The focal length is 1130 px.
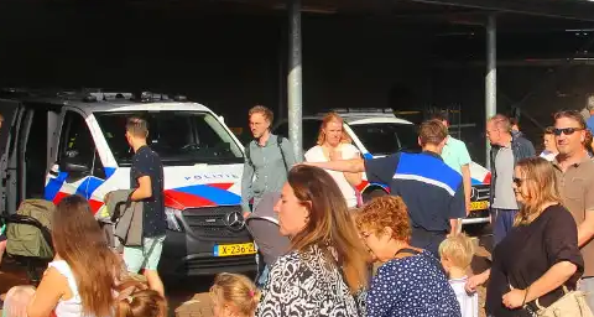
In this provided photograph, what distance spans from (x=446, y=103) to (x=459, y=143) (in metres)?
16.7

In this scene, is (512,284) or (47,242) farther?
(47,242)

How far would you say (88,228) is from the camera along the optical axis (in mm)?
5294

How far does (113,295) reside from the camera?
5.24 meters

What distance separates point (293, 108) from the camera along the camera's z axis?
15858 mm

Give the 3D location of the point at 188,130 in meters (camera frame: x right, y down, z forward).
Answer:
(-1.21, -0.32, 13.14)

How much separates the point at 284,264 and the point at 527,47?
71.1ft

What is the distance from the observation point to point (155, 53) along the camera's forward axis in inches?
848

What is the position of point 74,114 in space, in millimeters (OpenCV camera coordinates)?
(-2413, -485, 12926)

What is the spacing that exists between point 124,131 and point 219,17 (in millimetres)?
9710

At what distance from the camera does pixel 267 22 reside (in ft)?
74.6

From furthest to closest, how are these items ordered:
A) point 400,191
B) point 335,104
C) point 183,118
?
point 335,104 > point 183,118 > point 400,191

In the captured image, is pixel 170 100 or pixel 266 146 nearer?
pixel 266 146

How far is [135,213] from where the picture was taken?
1003cm

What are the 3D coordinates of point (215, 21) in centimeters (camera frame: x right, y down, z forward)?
(-154, -265, 2232)

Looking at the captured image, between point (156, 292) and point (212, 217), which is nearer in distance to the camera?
point (156, 292)

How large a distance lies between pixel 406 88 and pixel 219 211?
559 inches

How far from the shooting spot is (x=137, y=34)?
837 inches

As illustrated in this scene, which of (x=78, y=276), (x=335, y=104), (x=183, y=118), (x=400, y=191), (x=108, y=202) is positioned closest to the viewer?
(x=78, y=276)

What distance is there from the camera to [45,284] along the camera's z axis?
517 cm

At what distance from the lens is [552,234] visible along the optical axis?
5.80m

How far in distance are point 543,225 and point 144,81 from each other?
636 inches

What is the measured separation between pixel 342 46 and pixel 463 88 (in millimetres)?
3494
